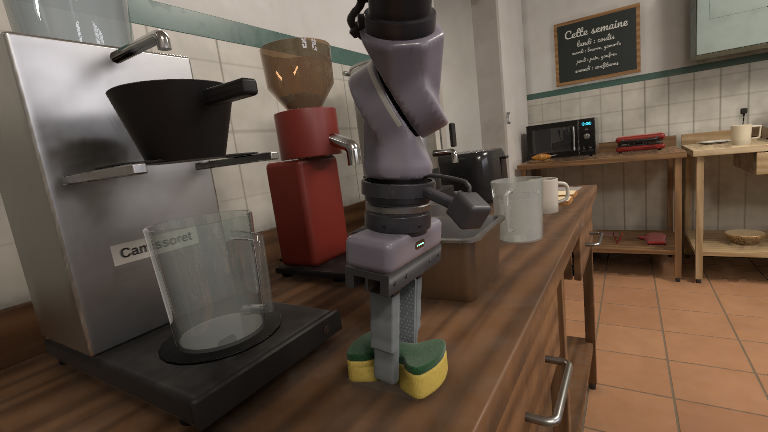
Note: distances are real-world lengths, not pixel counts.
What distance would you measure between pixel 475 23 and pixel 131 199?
9.154ft

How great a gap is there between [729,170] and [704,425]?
7.440 ft

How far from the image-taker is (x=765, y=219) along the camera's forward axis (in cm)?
277.5

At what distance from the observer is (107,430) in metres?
0.375

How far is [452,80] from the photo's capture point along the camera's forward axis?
12.355ft

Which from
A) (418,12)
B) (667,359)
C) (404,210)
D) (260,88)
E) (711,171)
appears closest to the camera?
(418,12)

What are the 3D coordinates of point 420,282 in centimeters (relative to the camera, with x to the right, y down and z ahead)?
(3.8, 7.0, 40.3)

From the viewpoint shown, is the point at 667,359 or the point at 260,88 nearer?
the point at 260,88

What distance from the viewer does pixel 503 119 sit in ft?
9.057

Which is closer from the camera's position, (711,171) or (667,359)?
(667,359)

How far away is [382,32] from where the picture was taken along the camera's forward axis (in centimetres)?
28.3

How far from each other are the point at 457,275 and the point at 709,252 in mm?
2782

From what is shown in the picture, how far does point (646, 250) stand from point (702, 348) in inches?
37.77

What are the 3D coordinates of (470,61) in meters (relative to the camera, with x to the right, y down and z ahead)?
(0.819, -1.462, 3.638)

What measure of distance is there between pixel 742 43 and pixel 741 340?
6.136 feet

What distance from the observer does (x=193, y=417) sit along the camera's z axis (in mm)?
339

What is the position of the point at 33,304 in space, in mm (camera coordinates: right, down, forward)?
(-470, 119, 516)

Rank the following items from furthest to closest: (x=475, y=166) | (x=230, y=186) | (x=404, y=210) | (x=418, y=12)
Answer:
(x=475, y=166) > (x=230, y=186) > (x=404, y=210) > (x=418, y=12)

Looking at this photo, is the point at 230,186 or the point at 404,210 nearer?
the point at 404,210

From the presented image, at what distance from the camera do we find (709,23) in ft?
8.200

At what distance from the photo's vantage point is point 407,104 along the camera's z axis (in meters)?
0.308

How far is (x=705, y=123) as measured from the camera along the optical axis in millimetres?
2840

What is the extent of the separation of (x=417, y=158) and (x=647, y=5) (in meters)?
3.547
